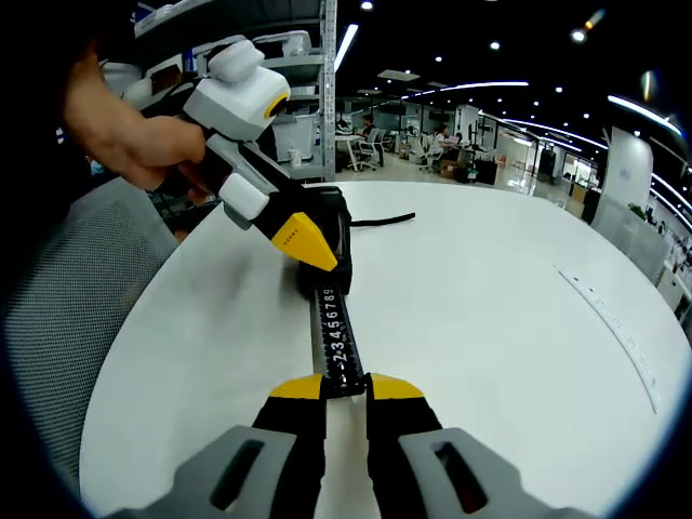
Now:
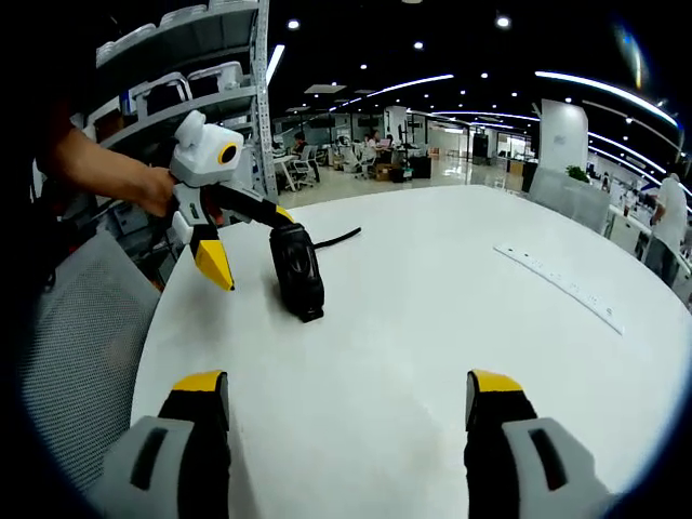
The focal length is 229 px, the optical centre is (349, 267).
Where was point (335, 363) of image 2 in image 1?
hidden
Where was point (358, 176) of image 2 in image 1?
[422, 168]
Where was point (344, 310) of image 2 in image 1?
[369, 303]
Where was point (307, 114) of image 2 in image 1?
[378, 98]
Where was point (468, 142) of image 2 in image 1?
[536, 156]
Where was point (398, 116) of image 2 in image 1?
[470, 115]
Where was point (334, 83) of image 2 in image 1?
[408, 71]
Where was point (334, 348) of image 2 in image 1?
hidden
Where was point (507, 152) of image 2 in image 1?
[572, 176]
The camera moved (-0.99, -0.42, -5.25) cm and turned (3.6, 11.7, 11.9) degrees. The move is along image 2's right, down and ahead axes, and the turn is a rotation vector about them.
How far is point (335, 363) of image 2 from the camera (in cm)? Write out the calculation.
In image 1: hidden, so can't triangulate
Estimated depth ≈ 19.2 cm
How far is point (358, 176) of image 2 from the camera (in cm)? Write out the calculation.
In image 1: (422, 168)
Lens distortion: too large to triangulate
Estimated depth ≈ 486.5 cm
